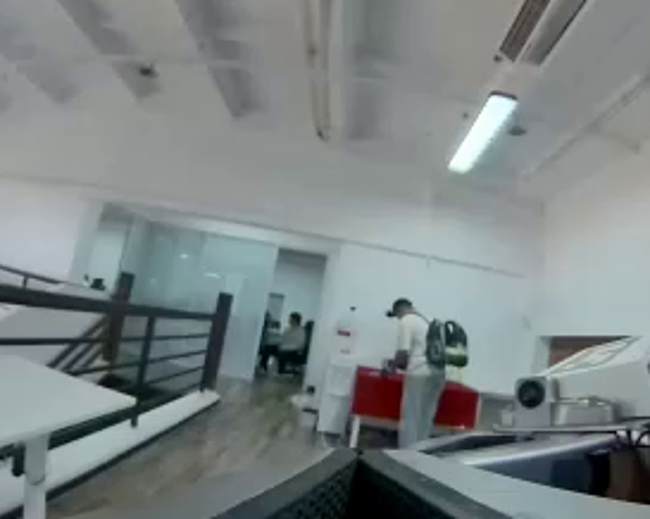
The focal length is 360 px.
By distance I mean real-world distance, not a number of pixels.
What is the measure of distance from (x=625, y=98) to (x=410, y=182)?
93.95 inches

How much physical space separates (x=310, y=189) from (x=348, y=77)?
4.620ft

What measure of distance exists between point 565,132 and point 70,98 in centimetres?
562.2

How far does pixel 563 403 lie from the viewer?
185 millimetres

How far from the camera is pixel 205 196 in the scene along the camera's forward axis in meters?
3.976

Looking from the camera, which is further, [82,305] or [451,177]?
[451,177]

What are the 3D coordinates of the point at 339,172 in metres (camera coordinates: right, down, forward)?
(0.162, -1.016, 4.126)

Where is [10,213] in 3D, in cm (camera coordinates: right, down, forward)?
(-389.0, -61.0, 367.2)

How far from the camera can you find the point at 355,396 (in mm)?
3068

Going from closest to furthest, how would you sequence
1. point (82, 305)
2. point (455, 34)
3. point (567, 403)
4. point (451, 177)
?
point (567, 403)
point (82, 305)
point (455, 34)
point (451, 177)

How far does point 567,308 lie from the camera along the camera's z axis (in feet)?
10.545

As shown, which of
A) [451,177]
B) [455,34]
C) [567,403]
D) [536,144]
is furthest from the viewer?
[451,177]

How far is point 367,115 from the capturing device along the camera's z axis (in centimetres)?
368.7

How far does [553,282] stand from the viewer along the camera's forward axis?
3555mm

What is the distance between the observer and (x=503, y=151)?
3.498 m

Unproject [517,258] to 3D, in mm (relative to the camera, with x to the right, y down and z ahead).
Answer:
(2294, -29, 3945)

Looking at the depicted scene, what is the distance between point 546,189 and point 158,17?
4462 mm

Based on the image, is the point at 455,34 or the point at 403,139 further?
the point at 403,139

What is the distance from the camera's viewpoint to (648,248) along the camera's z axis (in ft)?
7.542

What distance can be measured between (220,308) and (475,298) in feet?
9.393

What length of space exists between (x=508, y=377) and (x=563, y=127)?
8.959 feet

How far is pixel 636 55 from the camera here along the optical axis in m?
1.860
